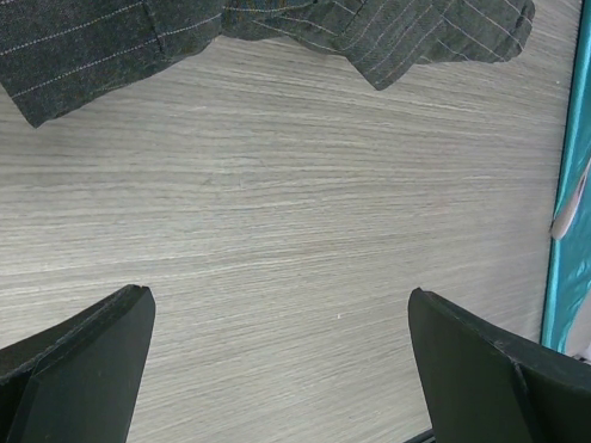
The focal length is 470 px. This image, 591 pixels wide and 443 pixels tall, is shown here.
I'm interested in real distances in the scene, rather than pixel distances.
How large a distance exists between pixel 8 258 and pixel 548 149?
1.483ft

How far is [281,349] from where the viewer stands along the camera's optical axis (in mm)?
315

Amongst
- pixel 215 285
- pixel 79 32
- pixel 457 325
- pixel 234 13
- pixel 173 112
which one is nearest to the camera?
pixel 457 325

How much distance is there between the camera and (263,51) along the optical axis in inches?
9.21

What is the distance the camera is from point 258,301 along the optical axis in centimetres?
28.8

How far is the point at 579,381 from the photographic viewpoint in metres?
0.07

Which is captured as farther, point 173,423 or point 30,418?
point 173,423

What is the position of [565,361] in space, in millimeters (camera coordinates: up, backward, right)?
(-26, -86, 50)

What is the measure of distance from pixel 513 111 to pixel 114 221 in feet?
1.08

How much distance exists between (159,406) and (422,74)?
0.863 feet

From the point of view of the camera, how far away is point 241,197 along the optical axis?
0.837 feet

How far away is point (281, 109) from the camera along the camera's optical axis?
0.25 meters

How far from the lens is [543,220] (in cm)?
49.8

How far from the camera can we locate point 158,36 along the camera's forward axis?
14.9cm

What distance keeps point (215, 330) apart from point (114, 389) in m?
0.17

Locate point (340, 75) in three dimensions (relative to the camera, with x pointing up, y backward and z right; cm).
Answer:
(8.2, -26.8, 2.6)

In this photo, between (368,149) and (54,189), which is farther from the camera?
(368,149)

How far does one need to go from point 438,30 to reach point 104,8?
161 mm

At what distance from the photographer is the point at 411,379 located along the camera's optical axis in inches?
17.29

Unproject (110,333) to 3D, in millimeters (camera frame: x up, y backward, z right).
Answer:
(-27, -110, -44)

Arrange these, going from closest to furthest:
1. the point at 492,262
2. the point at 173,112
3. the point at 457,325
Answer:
the point at 457,325, the point at 173,112, the point at 492,262

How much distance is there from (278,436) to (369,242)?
0.525ft

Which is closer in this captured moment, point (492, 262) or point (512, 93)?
point (512, 93)
